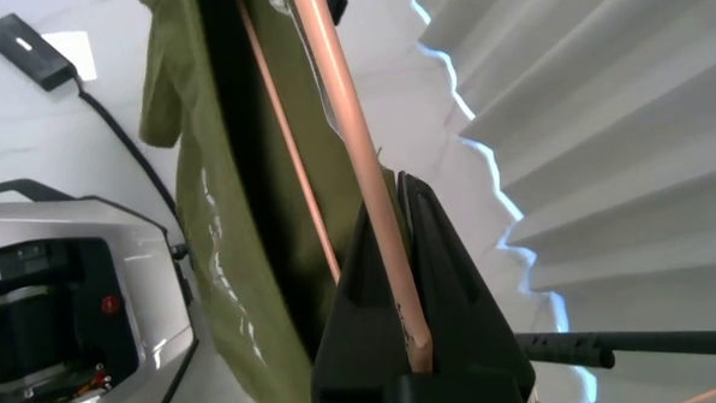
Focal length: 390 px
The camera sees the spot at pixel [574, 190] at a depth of 1156 millimeters.
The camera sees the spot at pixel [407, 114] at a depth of 1413 millimeters.
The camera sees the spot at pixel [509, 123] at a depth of 1301 millimeters.
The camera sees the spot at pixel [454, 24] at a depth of 1407 millimeters.
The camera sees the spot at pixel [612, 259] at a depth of 1042 millimeters.
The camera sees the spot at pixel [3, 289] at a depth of 703 millimeters.
